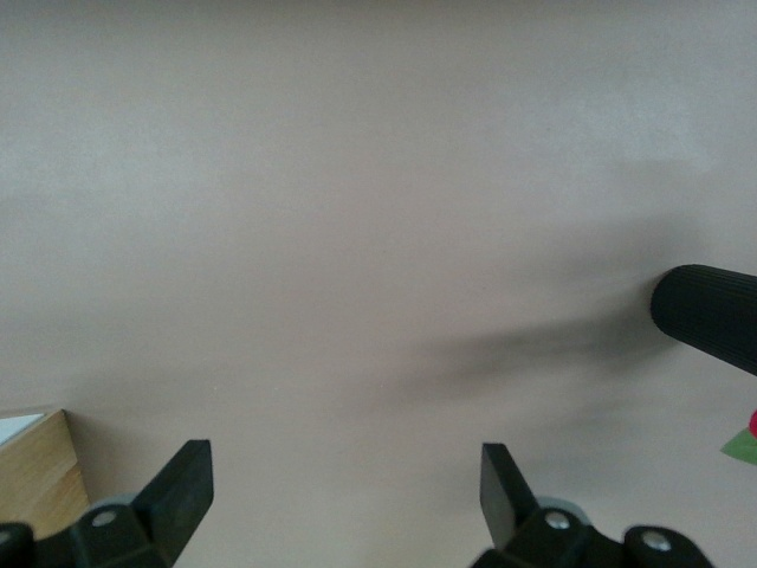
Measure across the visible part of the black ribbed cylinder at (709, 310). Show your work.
Physical span ≈ 9.3 cm
Edges: (701, 350), (718, 268)
Span in pixels = √((718 − 701)² + (350 − 268)²) = 84 px
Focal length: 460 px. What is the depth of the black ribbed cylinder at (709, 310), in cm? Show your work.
Depth = focal length × physical span / span in pixels = 460 × 9.3 / 84 = 50.9 cm
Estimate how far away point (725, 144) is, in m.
0.537
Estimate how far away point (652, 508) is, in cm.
62.8
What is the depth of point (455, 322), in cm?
56.9
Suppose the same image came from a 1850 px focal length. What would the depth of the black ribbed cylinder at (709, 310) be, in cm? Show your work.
Depth = focal length × physical span / span in pixels = 1850 × 9.3 / 84 = 204.8 cm
